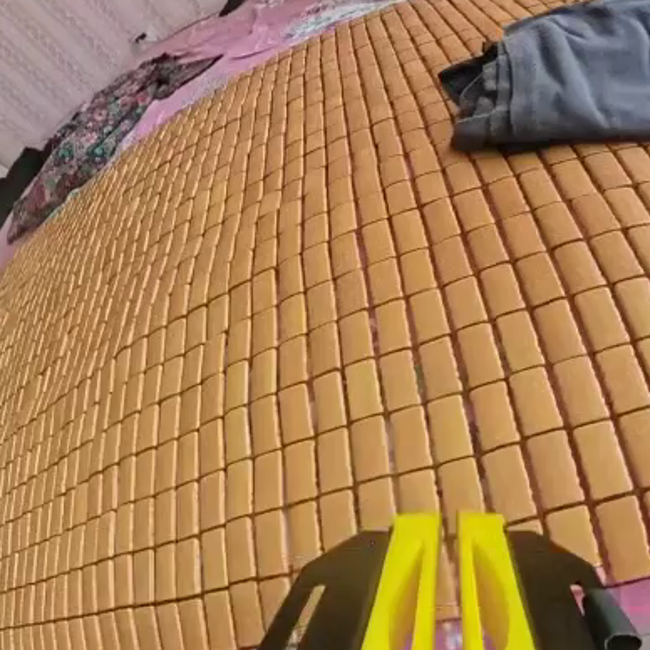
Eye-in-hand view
Input: Where along the depth axis is the point at (14, 545), counting from the camera? Answer in cm.
Output: 33.0 centimeters
Input: Estimate the distance between the camera and the point at (424, 307). Answer in cm.
Output: 24.0 centimeters
Input: Depth reading at the point at (221, 366)? Answer in cm.
Output: 27.2 centimeters
